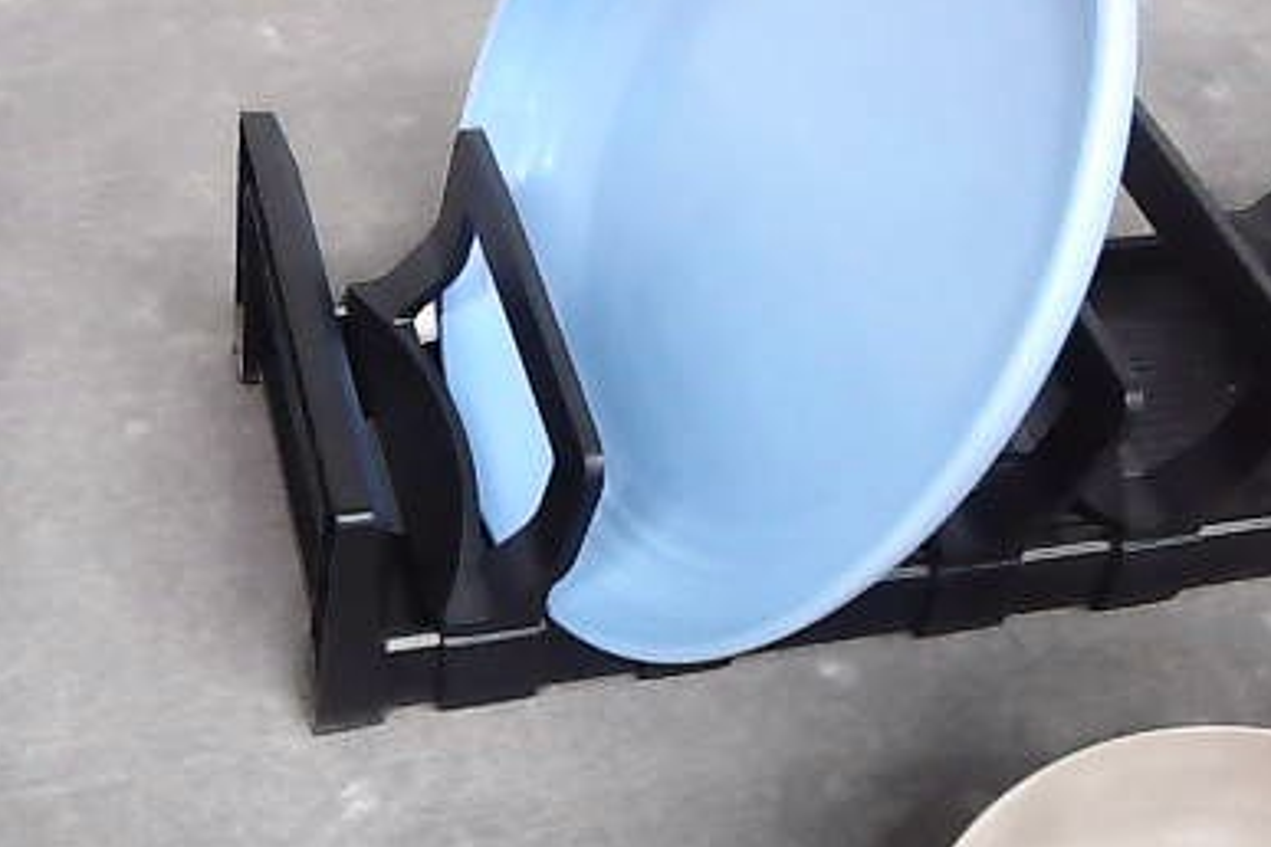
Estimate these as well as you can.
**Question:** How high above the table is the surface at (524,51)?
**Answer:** 2.9 inches

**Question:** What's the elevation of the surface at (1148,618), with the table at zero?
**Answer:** 0.0 inches

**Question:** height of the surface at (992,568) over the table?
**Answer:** 0.9 inches

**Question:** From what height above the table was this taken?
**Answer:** 12.0 inches

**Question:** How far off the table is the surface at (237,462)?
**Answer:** 0.0 inches

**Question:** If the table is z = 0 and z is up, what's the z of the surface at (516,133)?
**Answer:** 2.3 inches

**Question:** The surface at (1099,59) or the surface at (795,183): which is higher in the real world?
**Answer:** the surface at (1099,59)

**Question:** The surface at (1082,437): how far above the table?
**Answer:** 2.4 inches

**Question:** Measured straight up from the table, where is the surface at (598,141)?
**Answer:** 2.5 inches

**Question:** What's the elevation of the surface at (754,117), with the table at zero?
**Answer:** 4.0 inches

